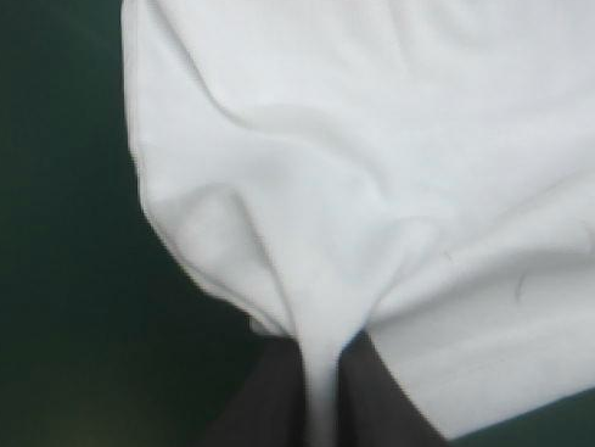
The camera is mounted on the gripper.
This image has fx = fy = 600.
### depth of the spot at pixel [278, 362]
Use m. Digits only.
0.101

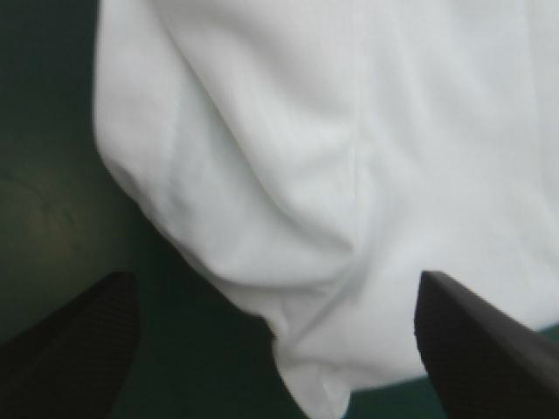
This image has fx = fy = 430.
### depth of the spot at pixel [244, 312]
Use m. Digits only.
0.179

